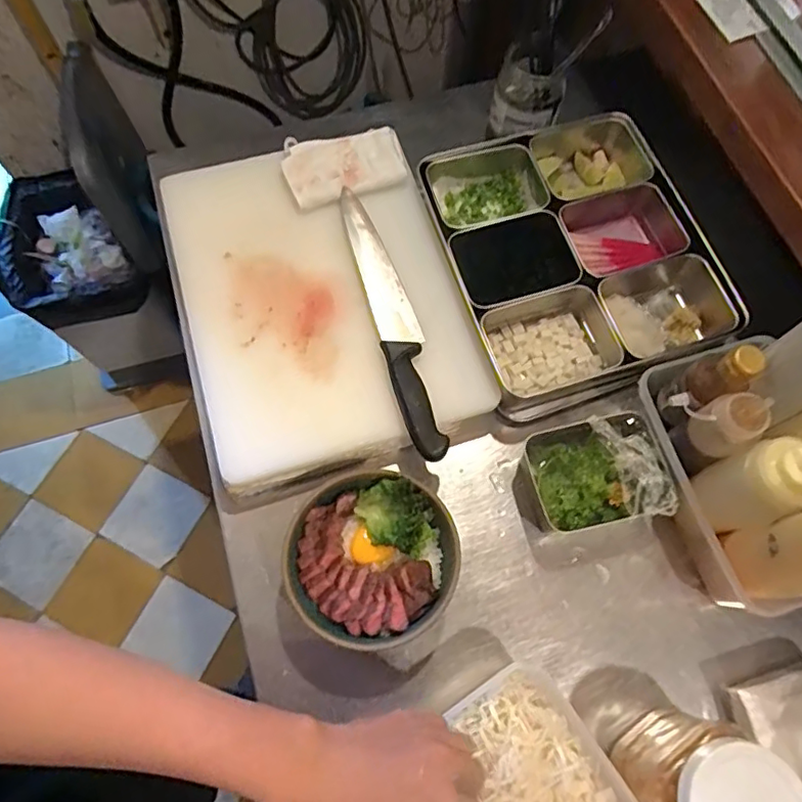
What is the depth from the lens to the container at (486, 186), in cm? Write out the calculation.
Edge pixels: (433, 200), (540, 174)
Physical span parallel to the image plane ≈ 13.9 cm
Span in the image = sqrt((540 - 433)^2 + (200 - 174)^2) = 110 px
Focal length ≈ 580 px
Depth = focal length * physical span / span in the image = 580 * 13.9 / 110 = 73.3 cm
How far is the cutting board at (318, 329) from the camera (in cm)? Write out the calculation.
Edge pixels: (272, 152), (363, 459)
Physical span parallel to the image plane ≈ 36.6 cm
Span in the image = sqrt((363 - 272)^2 + (459 - 152)^2) = 320 px
Depth = focal length * physical span / span in the image = 580 * 36.6 / 320 = 66.3 cm
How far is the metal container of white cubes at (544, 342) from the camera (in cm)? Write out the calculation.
Edge pixels: (492, 360), (608, 322)
Physical span parallel to the image plane ≈ 13.6 cm
Span in the image = sqrt((608 - 492)^2 + (360 - 322)^2) = 122 px
Depth = focal length * physical span / span in the image = 580 * 13.6 / 122 = 64.7 cm
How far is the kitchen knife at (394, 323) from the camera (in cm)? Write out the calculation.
Edge pixels: (350, 190), (432, 462)
Physical span parallel to the image plane ≈ 31.0 cm
Span in the image = sqrt((432 - 350)^2 + (462 - 190)^2) = 284 px
Depth = focal length * physical span / span in the image = 580 * 31.0 / 284 = 63.3 cm
